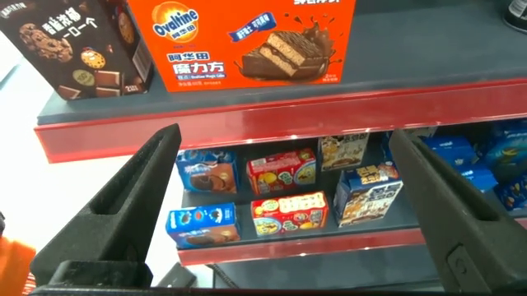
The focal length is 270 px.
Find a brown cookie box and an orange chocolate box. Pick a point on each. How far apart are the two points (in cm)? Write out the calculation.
Brown cookie box: pixel (79, 45), depth: about 21.7 cm
Orange chocolate box: pixel (247, 41), depth: about 21.6 cm
Offset across the image: about 13.8 cm
Depth offset = 21.7 - 21.6 = 0.1 cm
Total distance = sqrt(offset across the image^2 + depth offset^2) = sqrt(13.8^2 + 0.1^2) = 13.8 cm
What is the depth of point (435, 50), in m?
0.264
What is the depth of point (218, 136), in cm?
25.4
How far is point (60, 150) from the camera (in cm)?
25.7
